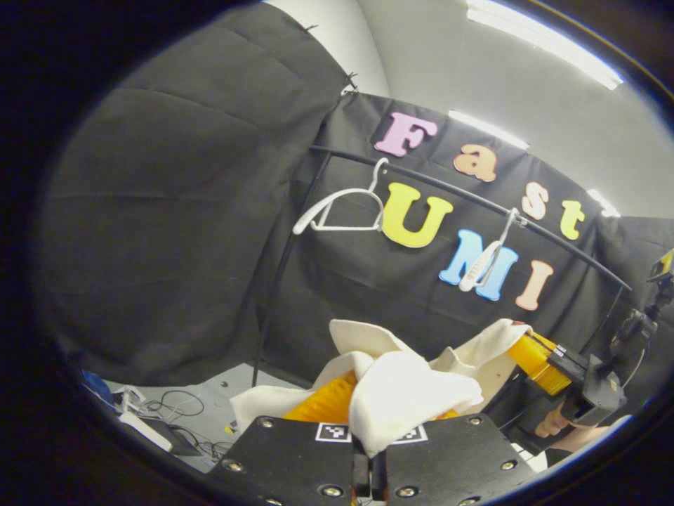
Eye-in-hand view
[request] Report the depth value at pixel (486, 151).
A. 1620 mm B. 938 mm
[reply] B
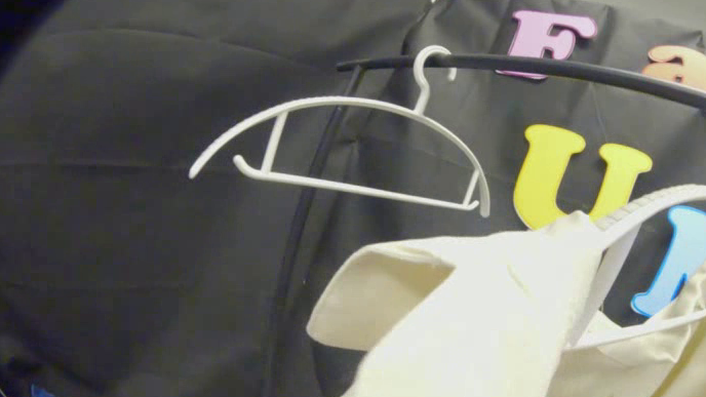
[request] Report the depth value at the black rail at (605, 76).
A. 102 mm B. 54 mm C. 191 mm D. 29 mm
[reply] C
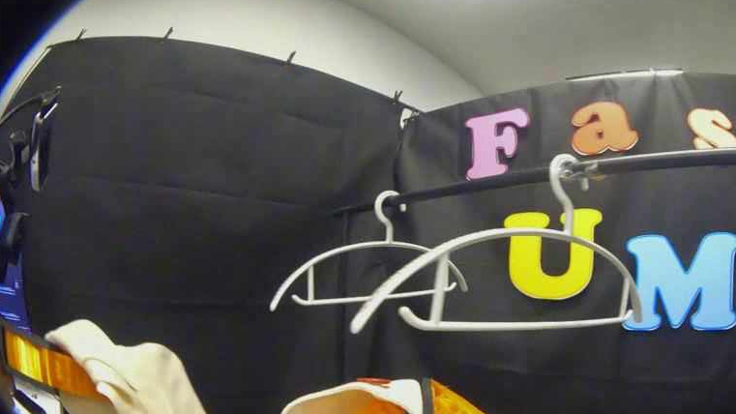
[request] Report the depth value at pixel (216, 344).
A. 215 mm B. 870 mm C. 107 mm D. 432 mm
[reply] B
